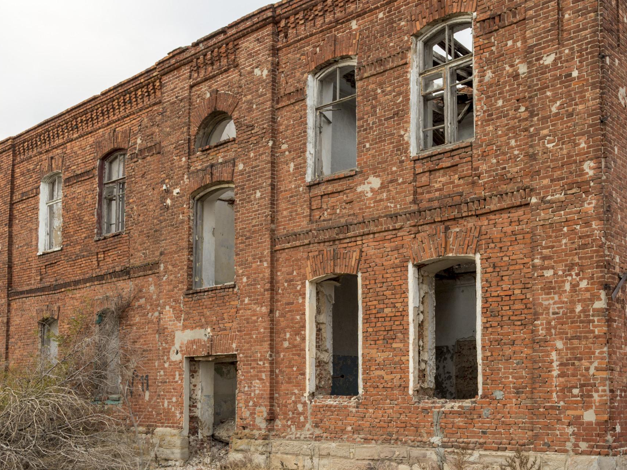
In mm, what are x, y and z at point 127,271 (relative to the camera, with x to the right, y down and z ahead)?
(-3621, 710, 16889)

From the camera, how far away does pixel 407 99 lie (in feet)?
38.4

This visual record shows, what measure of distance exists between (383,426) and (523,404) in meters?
2.28

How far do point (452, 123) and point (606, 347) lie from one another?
12.2 ft

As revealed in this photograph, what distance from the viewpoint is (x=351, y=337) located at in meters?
15.8

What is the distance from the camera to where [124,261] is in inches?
675

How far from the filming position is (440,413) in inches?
423

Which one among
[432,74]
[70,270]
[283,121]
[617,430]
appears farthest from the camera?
[70,270]

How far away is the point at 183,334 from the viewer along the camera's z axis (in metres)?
15.1

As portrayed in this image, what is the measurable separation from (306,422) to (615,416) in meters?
4.88

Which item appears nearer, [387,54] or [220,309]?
[387,54]

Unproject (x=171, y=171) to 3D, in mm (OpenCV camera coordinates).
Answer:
(-2639, -1188, 16011)

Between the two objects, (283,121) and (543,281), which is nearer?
(543,281)

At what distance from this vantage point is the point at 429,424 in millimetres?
10871

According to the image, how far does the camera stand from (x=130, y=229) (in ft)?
55.9

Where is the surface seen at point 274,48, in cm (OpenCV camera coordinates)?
(-64, -309, 1399)

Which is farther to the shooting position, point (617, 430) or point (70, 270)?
point (70, 270)

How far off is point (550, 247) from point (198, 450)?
7.67 metres

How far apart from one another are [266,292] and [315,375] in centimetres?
155

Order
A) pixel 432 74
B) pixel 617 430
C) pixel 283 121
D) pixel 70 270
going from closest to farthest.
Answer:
pixel 617 430
pixel 432 74
pixel 283 121
pixel 70 270

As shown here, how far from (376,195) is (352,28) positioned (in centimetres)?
270

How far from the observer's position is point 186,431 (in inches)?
583

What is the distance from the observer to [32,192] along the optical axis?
20.5 metres
